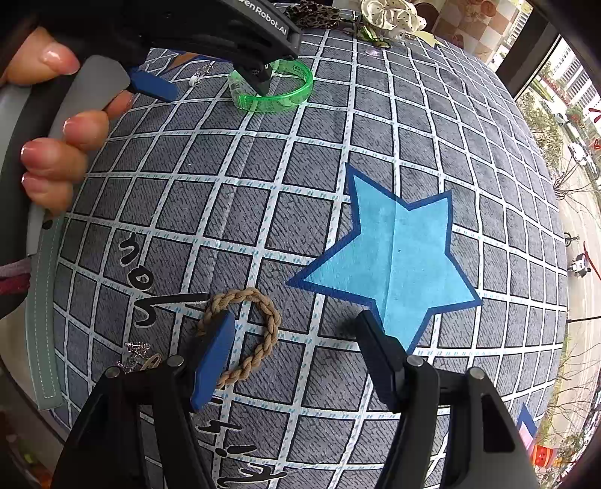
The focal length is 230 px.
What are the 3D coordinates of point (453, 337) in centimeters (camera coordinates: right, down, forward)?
(9.2, 4.7, 10.4)

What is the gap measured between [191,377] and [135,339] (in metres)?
0.067

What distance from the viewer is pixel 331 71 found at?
14.9 cm

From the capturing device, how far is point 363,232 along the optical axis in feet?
0.384

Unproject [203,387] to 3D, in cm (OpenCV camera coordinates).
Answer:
(-3.2, 4.5, 6.6)

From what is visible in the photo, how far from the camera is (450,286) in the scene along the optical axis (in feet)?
0.362

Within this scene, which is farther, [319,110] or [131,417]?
[319,110]

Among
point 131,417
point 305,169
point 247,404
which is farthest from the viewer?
point 305,169

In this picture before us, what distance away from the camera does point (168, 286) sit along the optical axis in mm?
110

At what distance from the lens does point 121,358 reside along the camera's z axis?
10.0cm

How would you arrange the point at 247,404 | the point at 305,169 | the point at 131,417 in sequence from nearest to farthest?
the point at 131,417 < the point at 247,404 < the point at 305,169

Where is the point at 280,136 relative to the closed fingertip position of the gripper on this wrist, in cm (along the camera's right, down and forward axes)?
(-1.0, -11.2, 0.1)

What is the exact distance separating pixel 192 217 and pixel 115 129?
14.5 cm

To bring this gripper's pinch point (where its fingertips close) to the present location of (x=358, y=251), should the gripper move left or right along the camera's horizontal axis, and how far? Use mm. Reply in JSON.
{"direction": "right", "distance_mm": 32}

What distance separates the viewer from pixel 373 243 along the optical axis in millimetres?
116

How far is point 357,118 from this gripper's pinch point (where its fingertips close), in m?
0.139

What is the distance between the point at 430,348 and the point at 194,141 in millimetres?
192

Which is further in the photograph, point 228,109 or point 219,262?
point 228,109

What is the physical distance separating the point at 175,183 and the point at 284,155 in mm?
69

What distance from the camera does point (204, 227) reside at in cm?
11.7

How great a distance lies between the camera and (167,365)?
67mm

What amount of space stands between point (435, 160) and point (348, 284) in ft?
0.357

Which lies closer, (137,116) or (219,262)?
(219,262)

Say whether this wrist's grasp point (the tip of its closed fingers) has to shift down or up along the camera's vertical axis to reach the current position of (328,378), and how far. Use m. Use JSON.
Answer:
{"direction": "down", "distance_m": 0.023}

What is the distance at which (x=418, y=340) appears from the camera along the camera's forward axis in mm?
104

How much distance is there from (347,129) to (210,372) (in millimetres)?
154

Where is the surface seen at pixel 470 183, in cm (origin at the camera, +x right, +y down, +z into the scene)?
(12.8, -5.3, 12.6)
